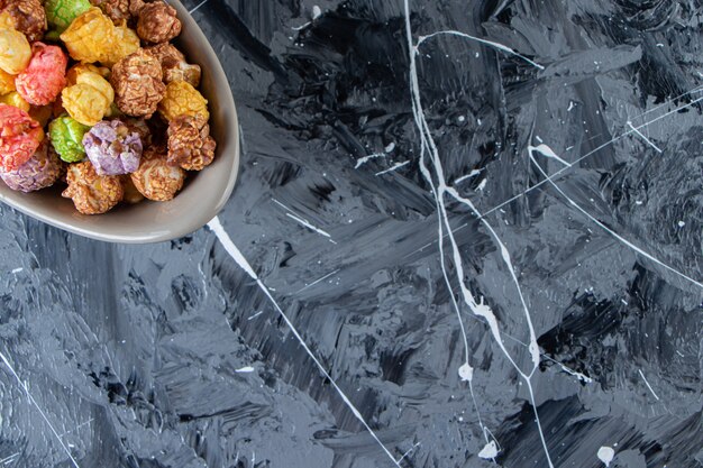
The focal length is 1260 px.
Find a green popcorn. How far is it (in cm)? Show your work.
Pixel: (67, 138)
Opposite edges: (60, 117), (76, 162)
Size in pixels = √((76 − 60)² + (162 − 117)²) = 48 px
Real size ≈ 2.3 cm
Depth = focal length × real size ÷ size in pixels = 1260 × 2.3 ÷ 48 = 60.4 cm
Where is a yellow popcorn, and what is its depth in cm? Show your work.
Pixel: (88, 98)
Opposite edges: (75, 119), (101, 76)
Size in pixels = √((101 − 75)² + (119 − 76)²) = 50 px
Real size ≈ 2.3 cm
Depth = focal length × real size ÷ size in pixels = 1260 × 2.3 ÷ 50 = 58.0 cm
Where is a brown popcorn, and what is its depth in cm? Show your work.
Pixel: (137, 84)
Opposite edges: (137, 51), (138, 116)
Size in pixels = √((138 − 137)² + (116 − 51)²) = 65 px
Real size ≈ 3.0 cm
Depth = focal length × real size ÷ size in pixels = 1260 × 3.0 ÷ 65 = 58.2 cm
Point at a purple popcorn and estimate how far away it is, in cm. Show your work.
Pixel: (112, 148)
Opposite edges: (88, 131), (138, 165)
Size in pixels = √((138 − 88)² + (165 − 131)²) = 60 px
Real size ≈ 2.8 cm
Depth = focal length × real size ÷ size in pixels = 1260 × 2.8 ÷ 60 = 58.8 cm
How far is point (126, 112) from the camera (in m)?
0.599
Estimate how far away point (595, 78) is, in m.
0.723
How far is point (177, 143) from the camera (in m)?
0.595
